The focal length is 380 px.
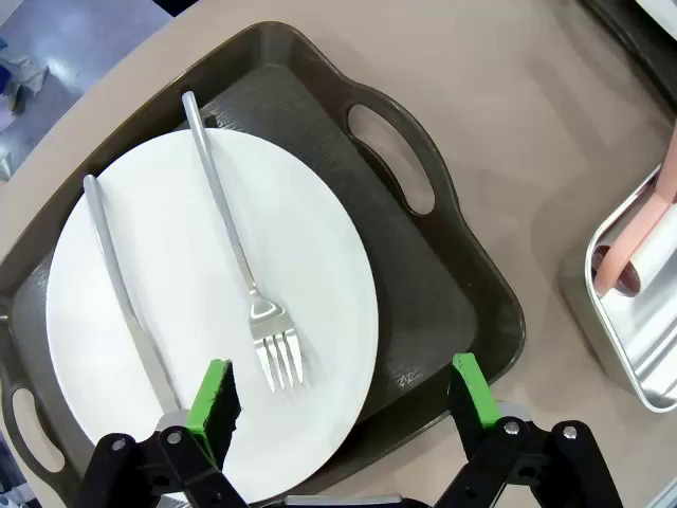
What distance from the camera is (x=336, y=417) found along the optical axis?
0.699 feet

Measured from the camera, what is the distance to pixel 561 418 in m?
0.22

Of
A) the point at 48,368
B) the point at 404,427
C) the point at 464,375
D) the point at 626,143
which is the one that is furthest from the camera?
the point at 48,368

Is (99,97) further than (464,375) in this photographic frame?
Yes

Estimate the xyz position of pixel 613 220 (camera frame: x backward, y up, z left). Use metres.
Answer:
(-0.174, 0.022, -0.152)

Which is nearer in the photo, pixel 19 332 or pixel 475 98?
pixel 475 98

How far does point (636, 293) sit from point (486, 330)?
103 millimetres

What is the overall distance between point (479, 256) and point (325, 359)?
0.11m

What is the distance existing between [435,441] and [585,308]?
0.13 metres

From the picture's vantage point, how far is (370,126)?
254 millimetres

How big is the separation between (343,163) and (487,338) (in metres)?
0.15

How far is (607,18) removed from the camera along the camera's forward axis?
0.24 meters

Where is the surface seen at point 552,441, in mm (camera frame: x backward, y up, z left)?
(-85, -50, -59)

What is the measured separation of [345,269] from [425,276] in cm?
5.4

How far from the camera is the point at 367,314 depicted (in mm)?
216

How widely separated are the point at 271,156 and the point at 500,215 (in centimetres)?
15.3

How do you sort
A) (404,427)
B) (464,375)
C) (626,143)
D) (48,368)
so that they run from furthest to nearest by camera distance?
(48,368) → (626,143) → (404,427) → (464,375)

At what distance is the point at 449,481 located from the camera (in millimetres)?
222

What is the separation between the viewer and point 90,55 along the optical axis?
1332 mm

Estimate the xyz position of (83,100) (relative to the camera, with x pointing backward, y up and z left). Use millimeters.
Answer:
(-292, 155, 247)

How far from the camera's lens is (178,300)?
0.25m

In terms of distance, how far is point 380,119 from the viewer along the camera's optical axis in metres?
0.25
